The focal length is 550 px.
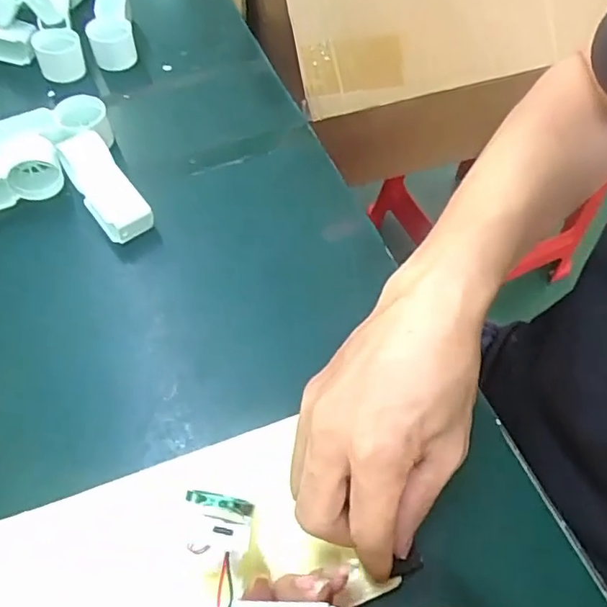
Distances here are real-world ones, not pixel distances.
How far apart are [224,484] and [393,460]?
116 millimetres

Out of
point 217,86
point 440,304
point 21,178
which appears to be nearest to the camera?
point 440,304

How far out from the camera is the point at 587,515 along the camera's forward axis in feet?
1.036

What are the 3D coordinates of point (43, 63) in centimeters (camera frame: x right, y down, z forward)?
(-24.5, -22.7, 50.8)

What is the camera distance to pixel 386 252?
0.412m

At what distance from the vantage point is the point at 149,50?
0.553m

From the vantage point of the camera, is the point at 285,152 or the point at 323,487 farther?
the point at 285,152

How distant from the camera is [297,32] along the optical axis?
62.5cm

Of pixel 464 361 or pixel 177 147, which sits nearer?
pixel 464 361

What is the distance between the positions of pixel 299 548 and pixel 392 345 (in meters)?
0.123

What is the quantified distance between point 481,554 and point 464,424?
0.089 metres

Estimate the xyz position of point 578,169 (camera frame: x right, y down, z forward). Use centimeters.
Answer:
(17.6, -8.6, 35.2)

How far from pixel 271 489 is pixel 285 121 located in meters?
0.317

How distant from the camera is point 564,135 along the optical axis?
35.3 centimetres

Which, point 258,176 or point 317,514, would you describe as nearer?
point 317,514

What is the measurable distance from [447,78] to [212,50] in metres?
0.235

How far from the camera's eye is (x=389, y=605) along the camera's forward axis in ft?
0.946

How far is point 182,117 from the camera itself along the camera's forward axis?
1.613ft

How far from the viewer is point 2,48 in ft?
1.701

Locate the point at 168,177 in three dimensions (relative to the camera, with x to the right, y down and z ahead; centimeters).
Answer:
(-11.3, -10.5, 45.2)

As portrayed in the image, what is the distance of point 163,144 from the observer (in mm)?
471

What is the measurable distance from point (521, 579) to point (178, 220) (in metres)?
0.337

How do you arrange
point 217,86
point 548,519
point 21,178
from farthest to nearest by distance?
point 217,86 → point 21,178 → point 548,519
